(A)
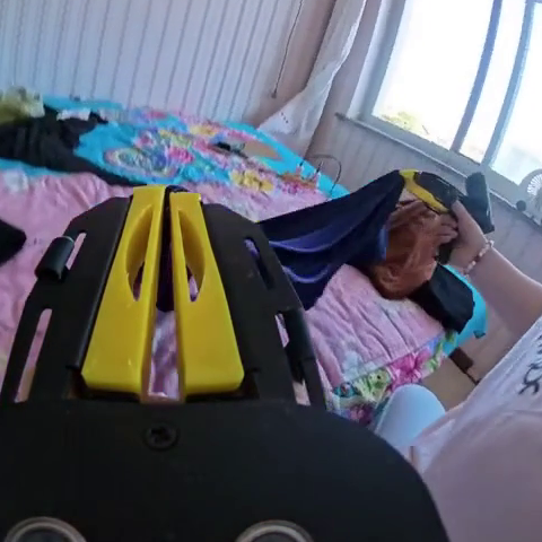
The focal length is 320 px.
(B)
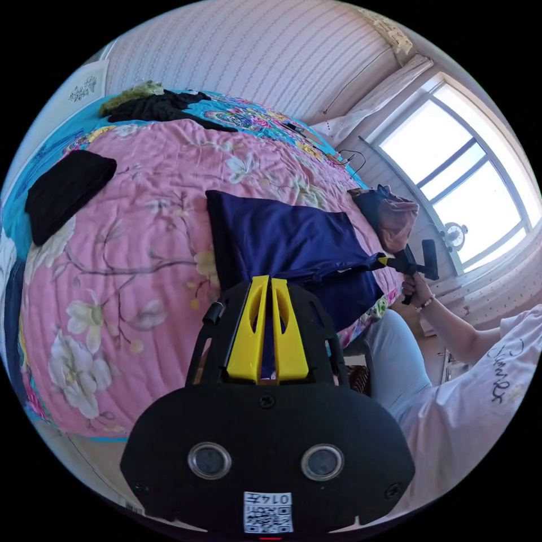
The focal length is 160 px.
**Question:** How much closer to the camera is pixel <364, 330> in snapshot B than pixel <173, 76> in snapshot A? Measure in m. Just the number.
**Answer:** 1.36

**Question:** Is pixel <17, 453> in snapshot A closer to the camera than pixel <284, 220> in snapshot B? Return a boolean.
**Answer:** true

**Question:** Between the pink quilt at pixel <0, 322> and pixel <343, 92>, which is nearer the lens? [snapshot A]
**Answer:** pink quilt at pixel <0, 322>

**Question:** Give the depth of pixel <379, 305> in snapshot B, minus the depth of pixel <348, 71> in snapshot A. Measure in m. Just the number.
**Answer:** -1.82

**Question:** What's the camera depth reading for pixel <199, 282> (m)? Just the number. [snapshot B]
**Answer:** 0.23

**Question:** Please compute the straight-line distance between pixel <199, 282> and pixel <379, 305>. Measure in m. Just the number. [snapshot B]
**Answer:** 0.60

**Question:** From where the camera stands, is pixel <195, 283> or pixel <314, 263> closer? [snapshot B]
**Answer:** pixel <195, 283>

